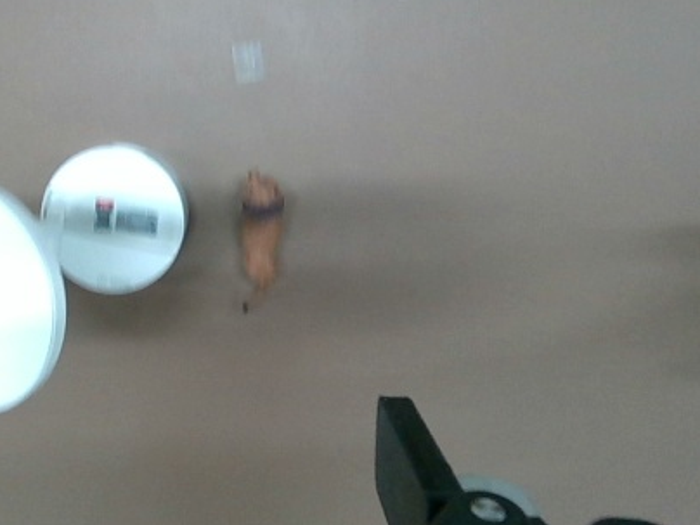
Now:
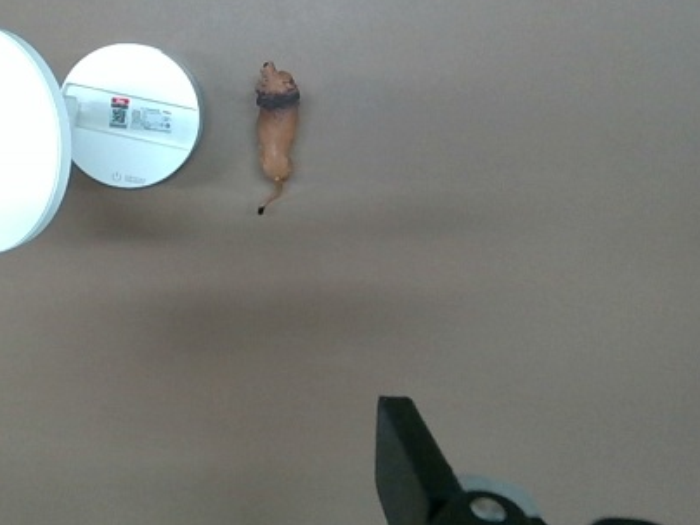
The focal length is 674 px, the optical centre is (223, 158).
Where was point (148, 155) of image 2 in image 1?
[134, 259]
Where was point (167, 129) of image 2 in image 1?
[152, 232]
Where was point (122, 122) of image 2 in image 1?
[107, 226]
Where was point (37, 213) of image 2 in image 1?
[31, 375]
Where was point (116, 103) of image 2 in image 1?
[101, 207]
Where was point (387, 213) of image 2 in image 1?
[370, 308]
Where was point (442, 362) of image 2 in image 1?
hidden
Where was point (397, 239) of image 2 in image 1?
[381, 333]
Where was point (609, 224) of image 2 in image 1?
[585, 315]
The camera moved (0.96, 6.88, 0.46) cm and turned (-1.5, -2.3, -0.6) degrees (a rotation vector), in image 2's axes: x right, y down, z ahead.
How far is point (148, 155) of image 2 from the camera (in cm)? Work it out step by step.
Same point in image 1: (134, 259)
Lens distortion: small
With the camera's turn undone = (134, 259) rotated by (1.5, 2.3, 0.6) degrees = (161, 240)
Parallax in y = 240 - 155 = 85 px
Pixels from centre = 240 - 158 = 82 px
Depth = (focal length * move down - pixels from centre * move ahead) / parallax = (674 * 6.88 - 82 * 0.46) / 85 = (4637.12 - 37.72) / 85 = 4599.4 / 85 = 54.1 cm
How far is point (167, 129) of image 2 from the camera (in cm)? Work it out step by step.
Same point in image 1: (152, 232)
Lens distortion: small
With the camera's turn undone = (152, 232) rotated by (1.5, 2.3, 0.6) degrees = (179, 213)
Parallax in y = 213 - 129 = 84 px
Pixels from centre = 213 - 158 = 55 px
Depth = (focal length * move down - pixels from centre * move ahead) / parallax = (674 * 6.88 - 55 * 0.46) / 84 = (4637.12 - 25.3) / 84 = 4611.82 / 84 = 54.9 cm
